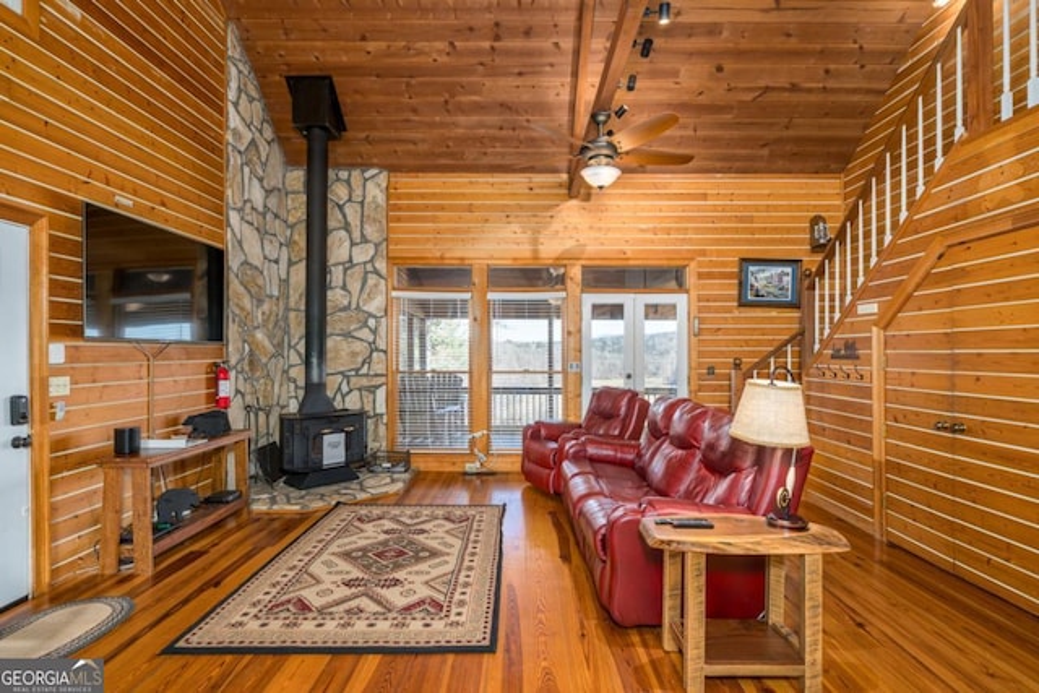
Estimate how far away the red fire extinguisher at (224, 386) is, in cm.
416.6
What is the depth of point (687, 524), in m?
2.114
